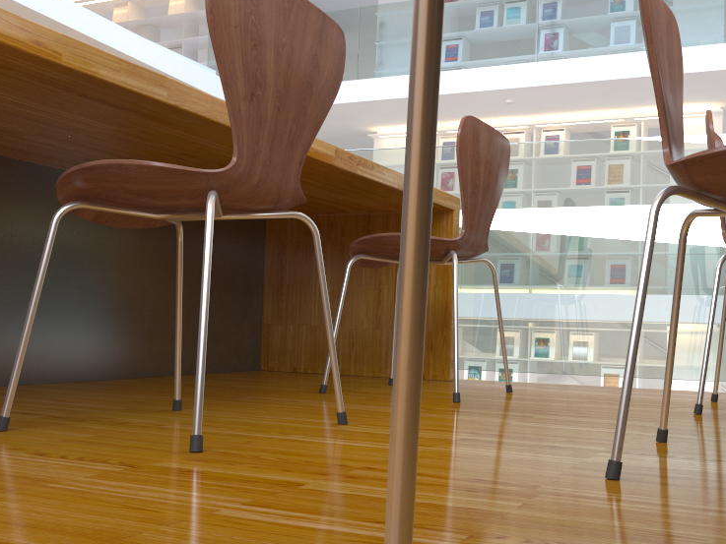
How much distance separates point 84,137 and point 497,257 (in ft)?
4.84

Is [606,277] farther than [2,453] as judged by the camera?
Yes

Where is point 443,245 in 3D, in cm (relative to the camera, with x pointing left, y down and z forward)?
(-20, -7, 215)

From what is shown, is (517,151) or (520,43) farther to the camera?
(520,43)

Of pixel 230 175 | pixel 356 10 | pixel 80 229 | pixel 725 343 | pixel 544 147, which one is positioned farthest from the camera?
pixel 356 10

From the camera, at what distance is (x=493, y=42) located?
805cm

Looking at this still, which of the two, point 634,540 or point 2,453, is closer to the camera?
point 634,540

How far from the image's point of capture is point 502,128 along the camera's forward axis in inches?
355

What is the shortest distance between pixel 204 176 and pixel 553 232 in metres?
1.78

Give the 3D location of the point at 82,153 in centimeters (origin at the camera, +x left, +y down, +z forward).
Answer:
(66, -28, 209)

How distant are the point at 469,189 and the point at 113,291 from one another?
3.44 ft

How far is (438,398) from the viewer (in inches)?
83.4

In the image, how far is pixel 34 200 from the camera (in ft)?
7.35

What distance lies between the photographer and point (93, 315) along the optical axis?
241 cm

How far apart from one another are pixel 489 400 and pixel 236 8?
1.19m

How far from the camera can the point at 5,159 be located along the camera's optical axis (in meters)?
2.16

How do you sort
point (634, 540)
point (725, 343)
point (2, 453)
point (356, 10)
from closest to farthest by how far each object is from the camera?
point (634, 540) < point (2, 453) < point (725, 343) < point (356, 10)

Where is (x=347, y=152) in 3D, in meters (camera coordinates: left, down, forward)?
(0.04, -0.30, 2.18)

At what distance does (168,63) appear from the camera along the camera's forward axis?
8.18 m

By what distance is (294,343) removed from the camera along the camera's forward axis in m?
3.08

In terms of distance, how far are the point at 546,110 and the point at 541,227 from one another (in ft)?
19.7

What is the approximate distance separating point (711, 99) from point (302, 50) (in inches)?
291

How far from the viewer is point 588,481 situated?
101cm
